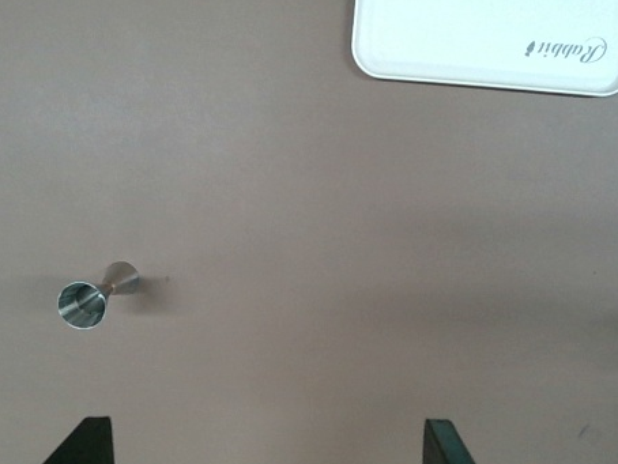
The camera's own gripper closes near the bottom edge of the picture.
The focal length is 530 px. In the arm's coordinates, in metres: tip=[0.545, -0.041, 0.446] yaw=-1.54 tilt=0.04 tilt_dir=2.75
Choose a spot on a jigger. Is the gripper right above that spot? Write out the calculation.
Jigger: at (89, 301)
Going straight down, the gripper lands at: (299, 255)
Gap right in the picture ≈ -0.207 m
Gap up in the picture ≈ -0.029 m
Picture right, in the arm's axes = (cos(yaw), sin(yaw)) = (cos(-1.54), sin(-1.54)) = (0.031, -1.000)
Picture up, in the arm's axes = (-sin(yaw), cos(yaw)) = (1.000, 0.031)
Move = gap right × picture right + gap up × picture up = -0.207 × (0.031, -1.000) + (-0.029) × (1.000, 0.031) = (-0.035, 0.206) m
New position = tip + move = (0.545, -0.041) + (-0.035, 0.206) = (0.510, 0.165) m
Distance to move = √((-0.035)² + 0.206²) = 0.209 m
Lined up (within 0.02 m)? 0.209 ≥ 0.02, so no
